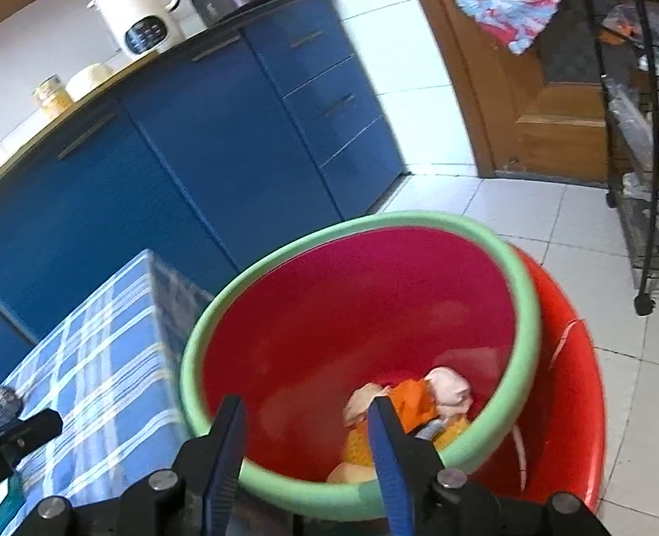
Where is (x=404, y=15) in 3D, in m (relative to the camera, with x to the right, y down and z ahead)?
(0.234, -0.770, 0.979)

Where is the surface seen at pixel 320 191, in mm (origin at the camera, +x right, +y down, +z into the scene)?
(-27, -227, 1133)

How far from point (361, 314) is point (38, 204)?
0.654 metres

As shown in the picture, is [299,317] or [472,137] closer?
[299,317]

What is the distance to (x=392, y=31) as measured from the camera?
104.6cm

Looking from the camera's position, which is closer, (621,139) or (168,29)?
(621,139)

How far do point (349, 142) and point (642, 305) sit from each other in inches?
37.58

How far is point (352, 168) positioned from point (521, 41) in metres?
0.672

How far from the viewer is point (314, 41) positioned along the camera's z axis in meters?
1.031

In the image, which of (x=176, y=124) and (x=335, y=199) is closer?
(x=176, y=124)

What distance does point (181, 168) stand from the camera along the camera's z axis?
0.814 meters

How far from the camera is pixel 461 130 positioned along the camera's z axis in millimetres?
1183

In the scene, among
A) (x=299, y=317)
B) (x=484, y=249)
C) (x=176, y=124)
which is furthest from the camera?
(x=176, y=124)

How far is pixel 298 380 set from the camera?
38.5 centimetres

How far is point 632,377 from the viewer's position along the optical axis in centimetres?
56.3

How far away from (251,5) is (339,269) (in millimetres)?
1079

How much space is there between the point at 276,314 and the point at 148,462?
0.182 metres

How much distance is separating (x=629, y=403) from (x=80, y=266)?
1.116 meters

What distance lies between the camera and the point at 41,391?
32.9cm

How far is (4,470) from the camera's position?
0.116m

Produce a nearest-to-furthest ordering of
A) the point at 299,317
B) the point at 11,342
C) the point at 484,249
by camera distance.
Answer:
the point at 484,249, the point at 299,317, the point at 11,342

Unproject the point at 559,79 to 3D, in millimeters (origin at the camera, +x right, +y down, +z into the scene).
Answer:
(636, -535, 844)

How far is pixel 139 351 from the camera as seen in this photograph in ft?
0.978
